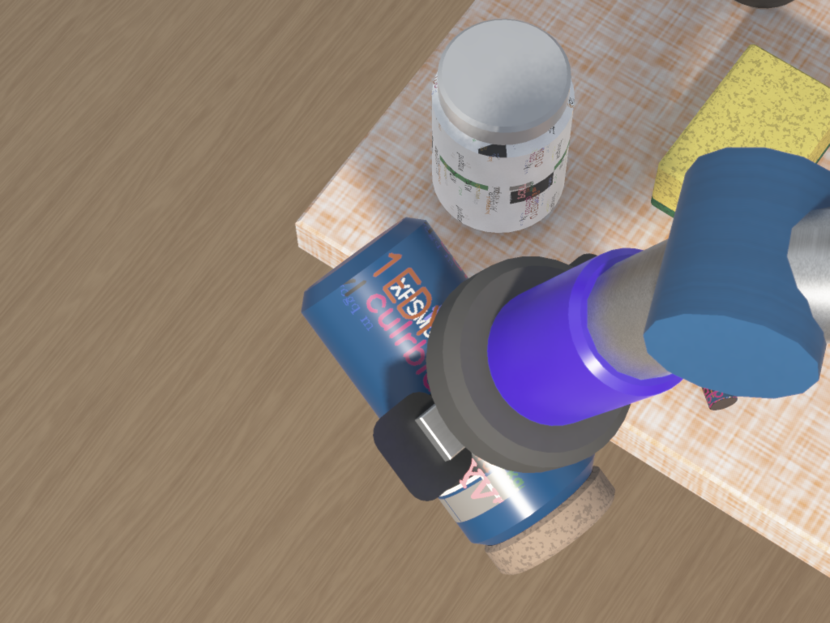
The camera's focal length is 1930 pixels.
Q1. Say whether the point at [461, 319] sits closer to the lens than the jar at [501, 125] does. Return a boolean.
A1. True

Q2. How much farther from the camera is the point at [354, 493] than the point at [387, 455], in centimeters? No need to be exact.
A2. 111

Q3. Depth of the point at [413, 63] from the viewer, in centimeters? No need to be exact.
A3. 205

